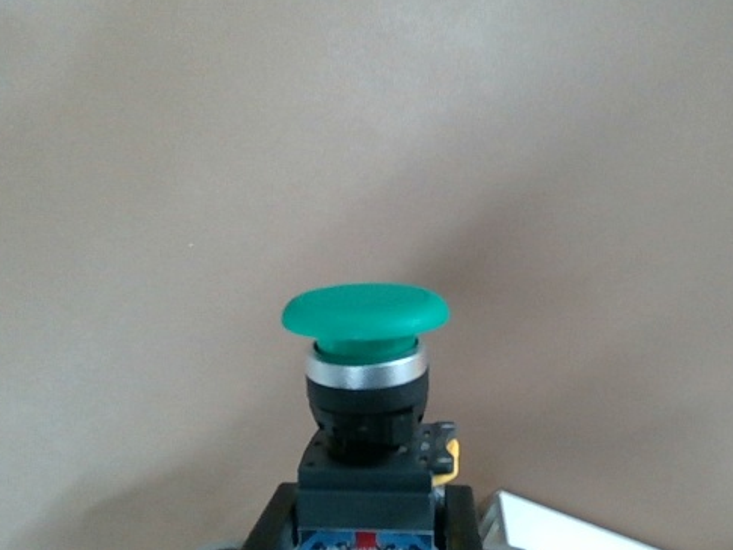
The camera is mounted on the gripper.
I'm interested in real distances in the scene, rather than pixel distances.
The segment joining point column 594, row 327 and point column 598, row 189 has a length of 111 millimeters.
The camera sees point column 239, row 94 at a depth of 442 millimeters.
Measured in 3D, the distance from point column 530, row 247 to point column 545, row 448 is 178 millimeters.
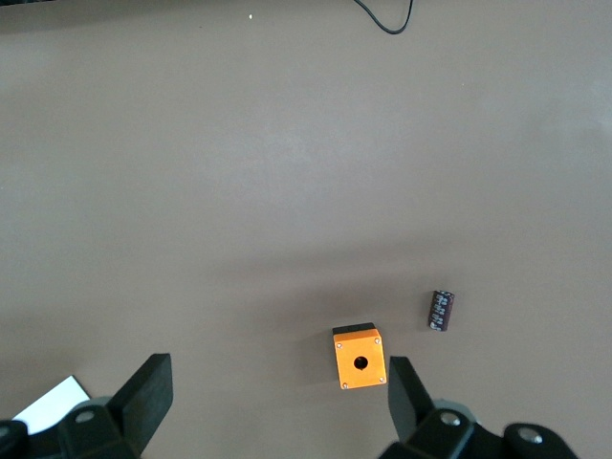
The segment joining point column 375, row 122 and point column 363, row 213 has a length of 147 millimeters.
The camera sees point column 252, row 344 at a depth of 631 millimeters.
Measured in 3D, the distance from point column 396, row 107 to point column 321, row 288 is 319 millimeters.
